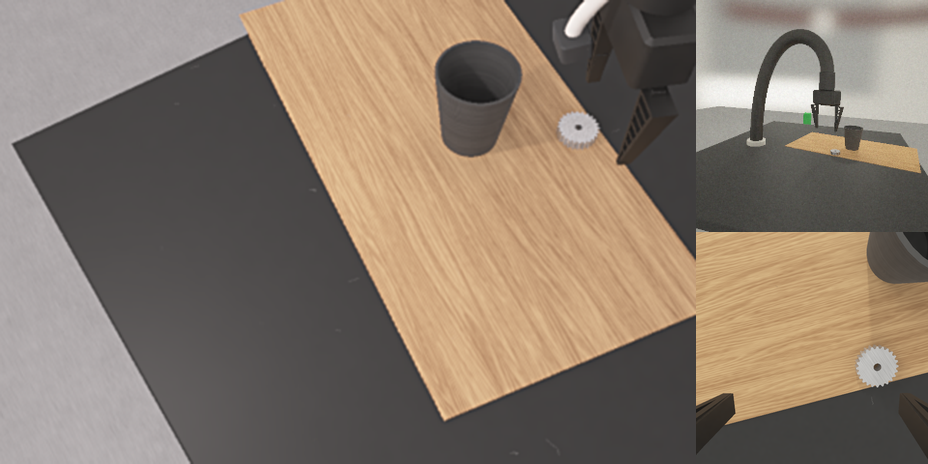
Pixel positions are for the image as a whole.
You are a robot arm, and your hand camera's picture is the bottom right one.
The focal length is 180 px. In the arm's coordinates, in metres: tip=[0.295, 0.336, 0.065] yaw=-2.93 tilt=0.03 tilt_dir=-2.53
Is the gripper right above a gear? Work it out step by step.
Gear: at (881, 369)
Where the gripper would land: (822, 361)
Gap right in the picture ≈ 0.064 m
Gap up in the picture ≈ -0.006 m
Picture right, in the arm's axes = (cos(yaw), sin(yaw)) = (cos(-2.93), sin(-2.93)) = (-0.978, -0.210)
Picture up, in the arm's axes = (-sin(yaw), cos(yaw)) = (0.210, -0.978)
Move = gap right × picture right + gap up × picture up = 0.064 × (-0.978, -0.210) + (-0.006) × (0.210, -0.978) = (-0.064, -0.008) m
New position = tip + move = (0.295, 0.336) + (-0.064, -0.008) = (0.231, 0.328) m
Distance to move = √((-0.064)² + (-0.008)²) = 0.064 m
Lined up (within 0.02 m)? 0.064 ≥ 0.02, so no
